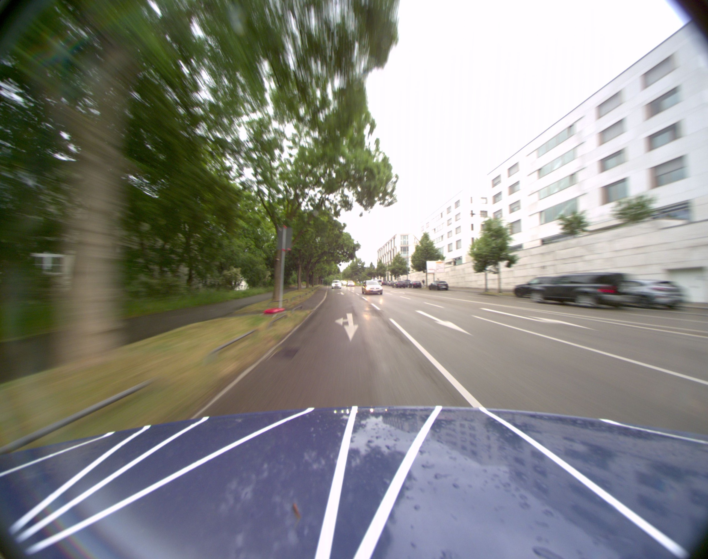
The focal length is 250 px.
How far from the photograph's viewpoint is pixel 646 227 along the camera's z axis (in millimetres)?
18451

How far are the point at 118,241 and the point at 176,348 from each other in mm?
19009

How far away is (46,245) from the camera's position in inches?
281

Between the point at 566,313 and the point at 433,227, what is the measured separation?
5966 centimetres

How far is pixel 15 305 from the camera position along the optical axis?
22.1 feet

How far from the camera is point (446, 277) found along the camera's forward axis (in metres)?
50.1

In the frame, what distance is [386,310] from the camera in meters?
13.3

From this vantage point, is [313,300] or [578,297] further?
[313,300]

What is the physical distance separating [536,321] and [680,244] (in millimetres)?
17238

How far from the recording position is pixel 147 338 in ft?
22.1

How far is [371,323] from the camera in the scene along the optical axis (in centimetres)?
967

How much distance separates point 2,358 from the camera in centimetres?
482

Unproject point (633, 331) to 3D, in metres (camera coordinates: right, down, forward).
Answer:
(8.25, 1.46, 7.38)

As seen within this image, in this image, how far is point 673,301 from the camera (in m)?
12.3

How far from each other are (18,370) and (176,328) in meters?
3.74

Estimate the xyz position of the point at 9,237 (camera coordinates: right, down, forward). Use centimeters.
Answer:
(-868, -114, 624)

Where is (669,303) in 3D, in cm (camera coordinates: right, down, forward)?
(1540, 104, 1218)

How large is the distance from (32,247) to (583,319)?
18.9 metres

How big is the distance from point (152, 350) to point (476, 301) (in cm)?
1927

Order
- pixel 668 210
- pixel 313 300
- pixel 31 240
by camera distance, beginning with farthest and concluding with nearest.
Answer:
pixel 668 210
pixel 313 300
pixel 31 240

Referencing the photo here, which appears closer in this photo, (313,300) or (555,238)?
(313,300)

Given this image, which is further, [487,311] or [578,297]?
[578,297]

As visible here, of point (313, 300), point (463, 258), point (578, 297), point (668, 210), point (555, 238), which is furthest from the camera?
point (463, 258)
